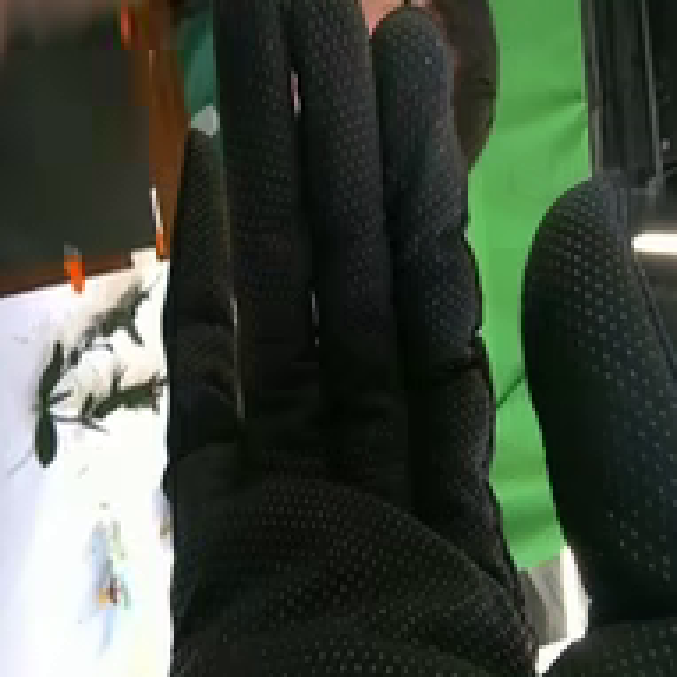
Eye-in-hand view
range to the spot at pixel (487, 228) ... 139.2 centimeters
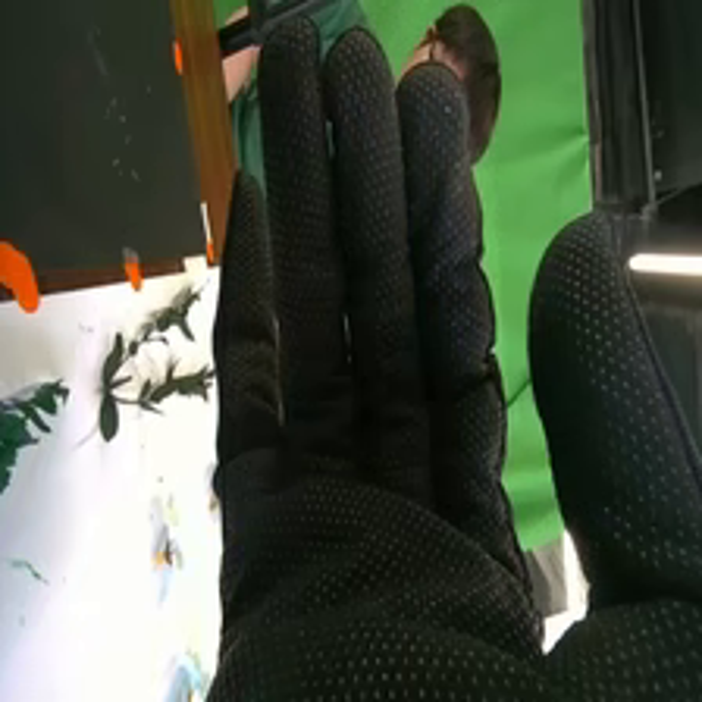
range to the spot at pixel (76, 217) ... 21.4 centimeters
